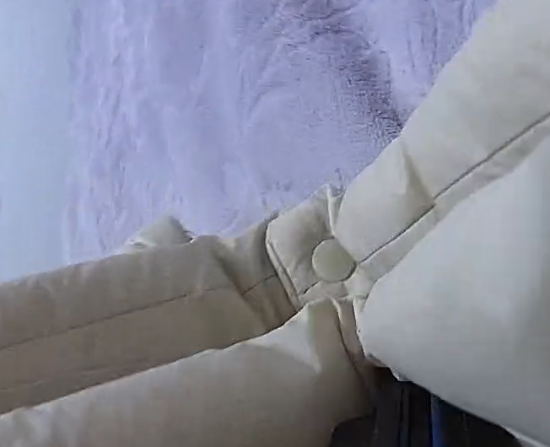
the spot at column 328, row 406 further from lens than the spot at column 369, row 61
No
is the spot at column 377, row 79 nearer to camera compared to the spot at column 24, row 137
Yes
depth from camera for the spot at column 313, row 281
(in millimeters) Number only.
138
camera to the spot at column 3, row 45 distance pls
(in millimeters) Number only.
1562
